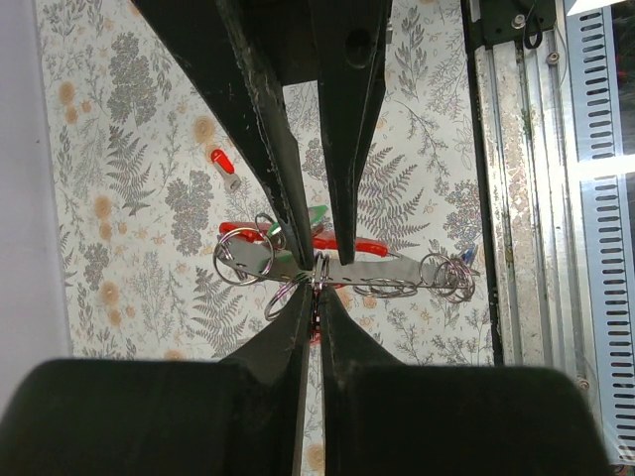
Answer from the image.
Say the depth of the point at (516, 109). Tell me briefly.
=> Roughly 42.2 centimetres.
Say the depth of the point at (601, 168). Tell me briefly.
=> Roughly 39.6 centimetres.
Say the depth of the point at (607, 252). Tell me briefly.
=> Roughly 39.7 centimetres.
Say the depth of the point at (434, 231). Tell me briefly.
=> Roughly 45.9 centimetres.
